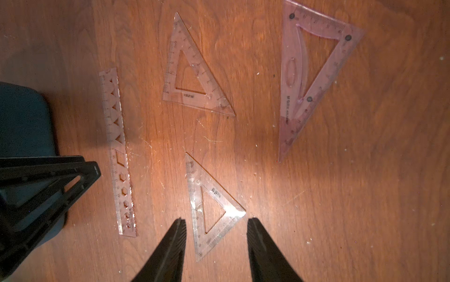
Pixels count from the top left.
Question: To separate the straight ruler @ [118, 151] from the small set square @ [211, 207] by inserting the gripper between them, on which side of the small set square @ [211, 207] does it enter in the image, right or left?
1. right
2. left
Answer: 2.

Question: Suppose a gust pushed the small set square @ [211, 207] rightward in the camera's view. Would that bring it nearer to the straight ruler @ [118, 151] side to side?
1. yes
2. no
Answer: 2.

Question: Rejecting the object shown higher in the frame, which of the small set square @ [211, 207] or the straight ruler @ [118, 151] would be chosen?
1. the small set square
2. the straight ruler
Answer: 1.

